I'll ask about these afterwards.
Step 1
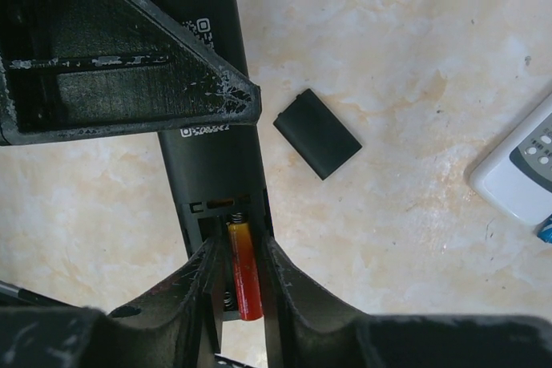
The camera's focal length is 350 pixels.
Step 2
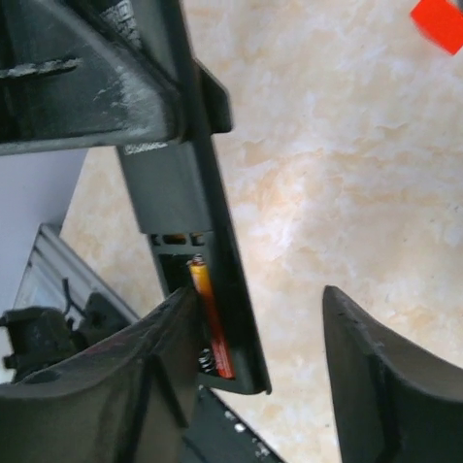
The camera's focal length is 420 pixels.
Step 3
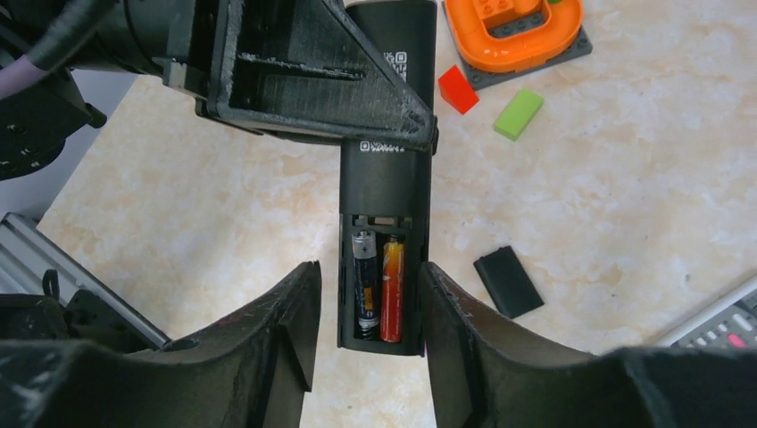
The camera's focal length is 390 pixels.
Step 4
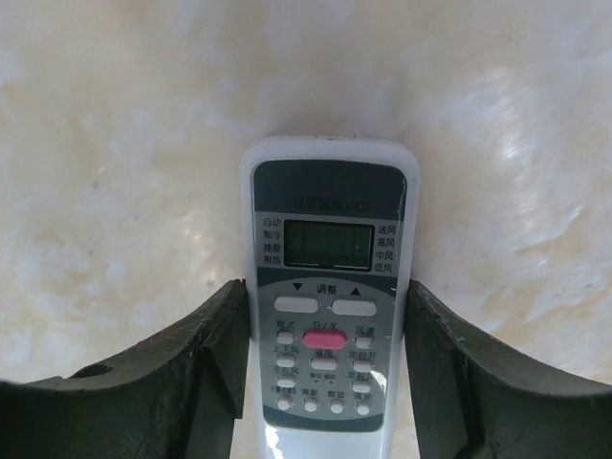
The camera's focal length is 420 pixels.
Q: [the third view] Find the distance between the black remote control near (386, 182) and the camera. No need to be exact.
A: The camera is separated from the black remote control near (386, 182) by 160 millimeters.
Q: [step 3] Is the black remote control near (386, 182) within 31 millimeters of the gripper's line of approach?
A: yep
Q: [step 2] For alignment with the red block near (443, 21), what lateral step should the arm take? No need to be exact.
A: The left/right gap between the gripper fingers and the red block near (443, 21) measures 136 millimeters right.
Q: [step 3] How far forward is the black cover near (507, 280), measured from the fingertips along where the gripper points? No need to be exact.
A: Counting only the direction the gripper points, the black cover near (507, 280) is ahead of the jaw tips by 102 millimeters.
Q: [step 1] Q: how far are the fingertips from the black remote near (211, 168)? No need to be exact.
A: The gap from the gripper tips to the black remote near (211, 168) is around 35 millimeters.
